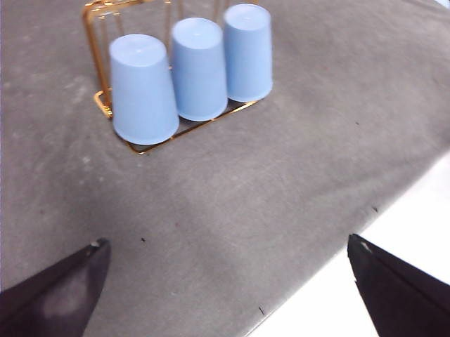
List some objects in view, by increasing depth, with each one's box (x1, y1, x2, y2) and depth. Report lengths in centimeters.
light blue cup: [110, 34, 179, 145]; 36.5 cm
light blue cup: [172, 18, 228, 121]; 38.0 cm
light blue cup: [224, 4, 273, 102]; 39.6 cm

